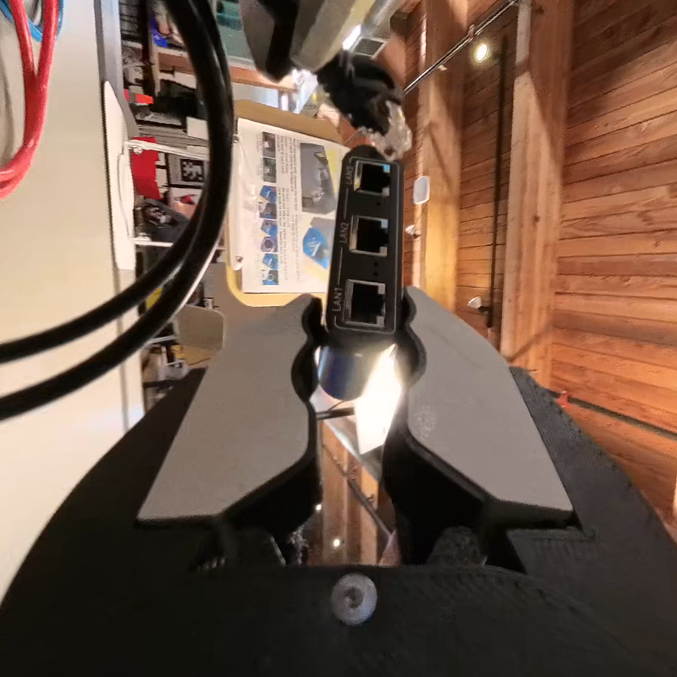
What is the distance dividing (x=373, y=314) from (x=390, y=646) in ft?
0.255

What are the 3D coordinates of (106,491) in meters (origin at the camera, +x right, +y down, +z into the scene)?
(-0.038, 0.025, 0.071)

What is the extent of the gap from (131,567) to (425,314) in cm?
8.4

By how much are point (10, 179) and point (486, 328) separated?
3765 mm

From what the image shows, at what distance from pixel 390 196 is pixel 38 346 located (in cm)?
10.8

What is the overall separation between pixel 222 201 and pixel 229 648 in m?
0.084

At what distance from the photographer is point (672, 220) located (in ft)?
6.871

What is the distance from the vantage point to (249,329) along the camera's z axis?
10.9cm

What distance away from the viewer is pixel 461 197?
3883 millimetres

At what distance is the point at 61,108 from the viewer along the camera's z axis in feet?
1.078

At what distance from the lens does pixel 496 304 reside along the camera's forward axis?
137.57 inches

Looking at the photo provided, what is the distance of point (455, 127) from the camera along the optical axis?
147.73 inches

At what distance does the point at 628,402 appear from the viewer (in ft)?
7.963

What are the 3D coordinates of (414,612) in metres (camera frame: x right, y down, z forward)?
(0.010, 0.033, 0.050)

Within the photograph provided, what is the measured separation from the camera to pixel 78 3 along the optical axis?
0.396m

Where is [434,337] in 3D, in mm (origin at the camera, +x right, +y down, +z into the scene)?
(26, -1, 102)

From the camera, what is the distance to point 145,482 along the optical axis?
0.234ft
